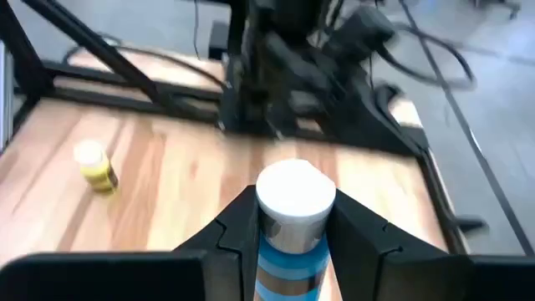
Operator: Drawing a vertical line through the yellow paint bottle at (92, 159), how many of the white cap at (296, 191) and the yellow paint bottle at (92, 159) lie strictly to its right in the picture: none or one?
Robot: one
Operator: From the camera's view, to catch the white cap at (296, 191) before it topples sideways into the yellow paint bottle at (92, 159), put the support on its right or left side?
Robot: left
